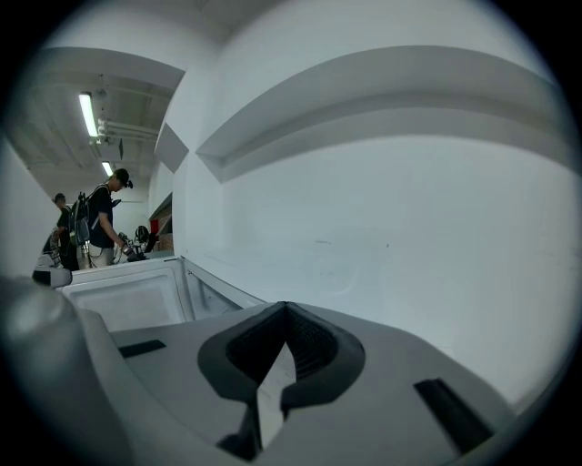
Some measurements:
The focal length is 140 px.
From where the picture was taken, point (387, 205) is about 299 mm away.
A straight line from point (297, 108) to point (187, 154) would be 594 mm long.
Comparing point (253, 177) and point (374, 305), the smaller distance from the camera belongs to point (374, 305).
